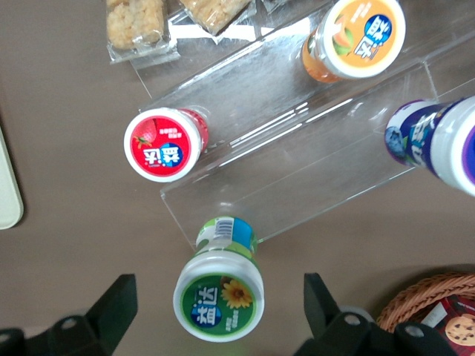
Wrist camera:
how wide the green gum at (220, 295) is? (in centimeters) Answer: 5.0 cm
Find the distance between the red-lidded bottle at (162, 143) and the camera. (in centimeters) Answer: 20.8 cm
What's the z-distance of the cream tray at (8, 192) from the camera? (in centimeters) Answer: 39.8 cm
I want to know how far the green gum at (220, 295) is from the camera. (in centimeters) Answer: 16.6 cm
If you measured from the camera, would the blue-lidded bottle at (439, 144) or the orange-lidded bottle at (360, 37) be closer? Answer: the blue-lidded bottle
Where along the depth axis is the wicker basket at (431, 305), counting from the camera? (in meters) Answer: 0.375 m
